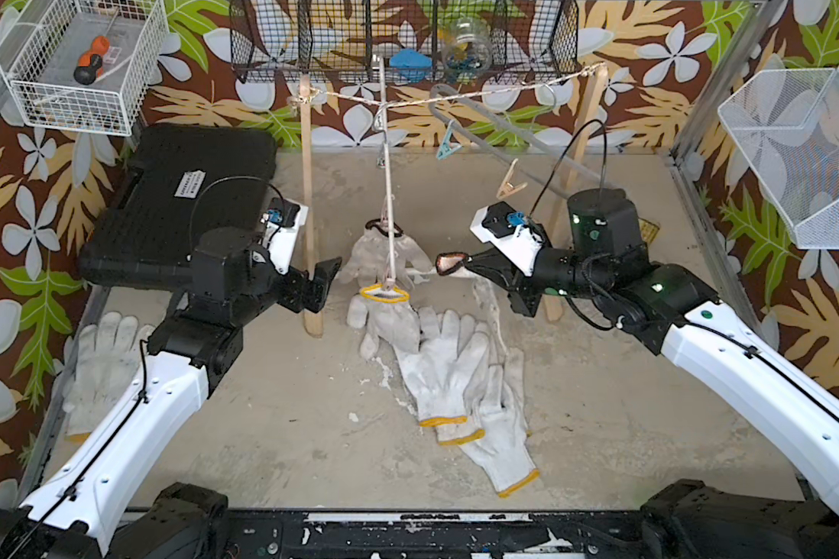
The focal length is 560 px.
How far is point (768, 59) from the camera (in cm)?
100.3
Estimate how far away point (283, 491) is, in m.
0.81
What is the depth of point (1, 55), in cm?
77.9
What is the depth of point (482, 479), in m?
0.81
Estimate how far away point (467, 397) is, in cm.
86.3
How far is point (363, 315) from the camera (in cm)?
90.6
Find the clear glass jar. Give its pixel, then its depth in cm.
(469, 53), 99.5 cm
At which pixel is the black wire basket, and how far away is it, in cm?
(346, 19), 100.7 cm
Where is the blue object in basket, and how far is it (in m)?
(408, 63), 0.959 m
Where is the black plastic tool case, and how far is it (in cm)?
(160, 218), 103.4 cm
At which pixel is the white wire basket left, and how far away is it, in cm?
(85, 54), 81.7 cm
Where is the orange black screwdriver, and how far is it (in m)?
(91, 64), 0.811 m
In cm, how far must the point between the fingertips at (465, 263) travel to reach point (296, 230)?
22.8
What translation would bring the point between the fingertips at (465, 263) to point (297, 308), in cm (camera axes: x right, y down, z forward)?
-22.2, 5.8, -1.8
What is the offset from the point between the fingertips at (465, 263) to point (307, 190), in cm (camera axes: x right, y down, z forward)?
-22.0, -9.9, 5.8
